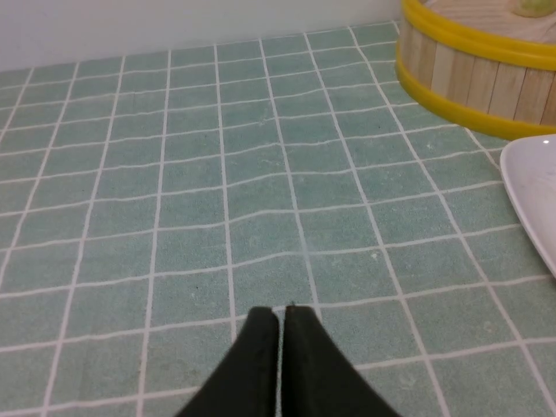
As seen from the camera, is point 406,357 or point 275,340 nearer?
point 275,340

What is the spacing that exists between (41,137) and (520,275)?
0.390 metres

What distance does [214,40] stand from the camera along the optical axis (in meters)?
0.573

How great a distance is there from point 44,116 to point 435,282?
1.229ft

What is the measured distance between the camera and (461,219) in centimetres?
34.4

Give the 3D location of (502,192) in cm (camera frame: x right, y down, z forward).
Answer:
(15.3, -1.1, 36.2)

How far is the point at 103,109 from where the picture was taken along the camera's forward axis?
48.4cm

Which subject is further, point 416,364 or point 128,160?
point 128,160

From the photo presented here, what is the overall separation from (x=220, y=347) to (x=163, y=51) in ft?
1.288

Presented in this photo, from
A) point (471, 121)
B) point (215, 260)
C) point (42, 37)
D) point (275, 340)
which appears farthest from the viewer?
point (42, 37)

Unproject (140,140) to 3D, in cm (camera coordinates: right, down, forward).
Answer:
(-11.6, -5.7, 44.0)

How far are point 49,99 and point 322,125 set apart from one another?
268 mm

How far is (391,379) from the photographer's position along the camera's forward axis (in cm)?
26.0

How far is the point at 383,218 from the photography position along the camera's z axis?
0.349 metres

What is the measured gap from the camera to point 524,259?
315mm

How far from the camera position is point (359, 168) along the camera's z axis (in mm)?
391

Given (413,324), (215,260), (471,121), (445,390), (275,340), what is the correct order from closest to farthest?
1. (275,340)
2. (445,390)
3. (413,324)
4. (215,260)
5. (471,121)

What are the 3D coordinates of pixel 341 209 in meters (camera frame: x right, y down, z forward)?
(0.044, 0.001, 0.359)

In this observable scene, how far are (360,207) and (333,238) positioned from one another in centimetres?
3.6

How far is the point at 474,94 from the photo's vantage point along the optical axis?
0.397m

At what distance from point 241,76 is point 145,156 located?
0.147m

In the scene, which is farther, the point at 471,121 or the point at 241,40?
the point at 241,40

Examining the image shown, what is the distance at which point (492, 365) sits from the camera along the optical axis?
264 millimetres
